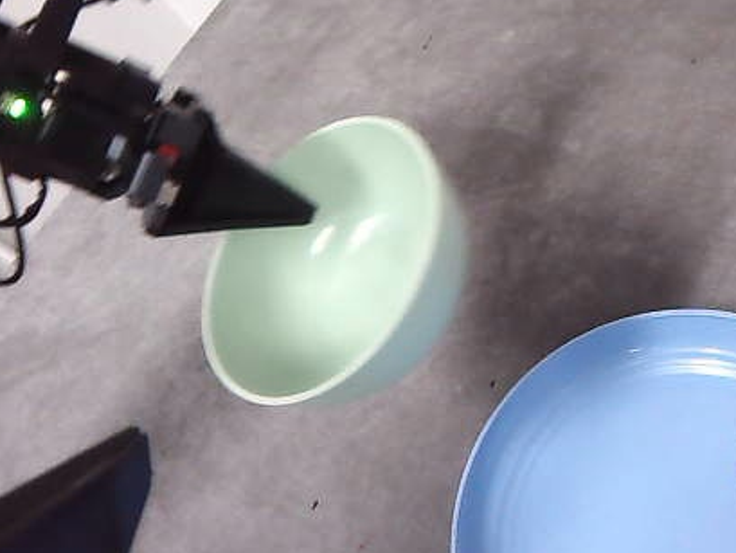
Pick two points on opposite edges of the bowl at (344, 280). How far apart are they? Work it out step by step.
Actual size ≈ 13.6 cm
Edge pixels: (249, 401), (430, 149)
Size in the image = √((430 - 249)² + (401 - 149)²) = 310 px
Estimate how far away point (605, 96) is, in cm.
52.8
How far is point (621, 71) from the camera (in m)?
0.533
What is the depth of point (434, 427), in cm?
44.6
